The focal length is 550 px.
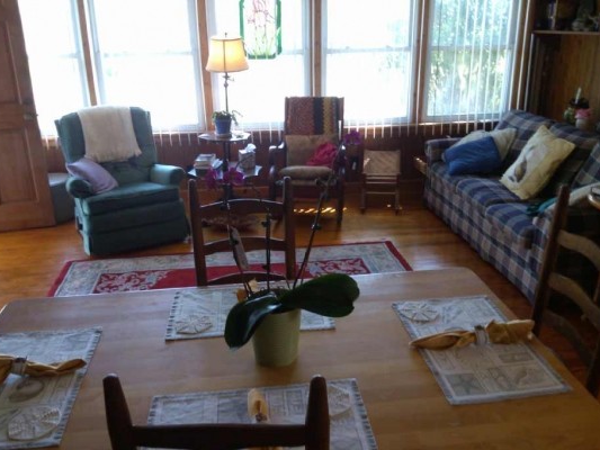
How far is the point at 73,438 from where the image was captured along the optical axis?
3.84ft

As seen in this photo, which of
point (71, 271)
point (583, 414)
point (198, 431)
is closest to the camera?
point (198, 431)

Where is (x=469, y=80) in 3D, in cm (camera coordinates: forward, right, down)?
(494, 153, -130)

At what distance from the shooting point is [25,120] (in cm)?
422

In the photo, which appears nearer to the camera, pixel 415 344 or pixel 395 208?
pixel 415 344

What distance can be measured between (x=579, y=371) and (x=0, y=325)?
238 centimetres

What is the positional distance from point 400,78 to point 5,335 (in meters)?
4.11

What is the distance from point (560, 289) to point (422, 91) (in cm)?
359

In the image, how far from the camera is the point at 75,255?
3.93m

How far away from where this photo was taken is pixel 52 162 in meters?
4.83

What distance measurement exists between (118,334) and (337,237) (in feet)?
9.00

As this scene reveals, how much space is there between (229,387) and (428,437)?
18.6 inches

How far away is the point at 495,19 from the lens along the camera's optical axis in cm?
479

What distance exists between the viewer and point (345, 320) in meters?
1.61

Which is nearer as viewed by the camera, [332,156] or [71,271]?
[71,271]

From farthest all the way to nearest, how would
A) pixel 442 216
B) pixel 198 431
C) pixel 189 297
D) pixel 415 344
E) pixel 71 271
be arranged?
pixel 442 216
pixel 71 271
pixel 189 297
pixel 415 344
pixel 198 431

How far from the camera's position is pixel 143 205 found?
3926mm

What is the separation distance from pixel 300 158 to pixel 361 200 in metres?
0.65

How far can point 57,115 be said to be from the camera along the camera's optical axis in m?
4.66

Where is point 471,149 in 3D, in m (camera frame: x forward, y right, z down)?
(4.20, 1.31, -0.58)

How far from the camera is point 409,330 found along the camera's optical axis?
60.9 inches

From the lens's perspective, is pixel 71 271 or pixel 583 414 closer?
pixel 583 414

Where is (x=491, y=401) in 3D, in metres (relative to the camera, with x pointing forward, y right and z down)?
(1.25, 0.44, 0.40)
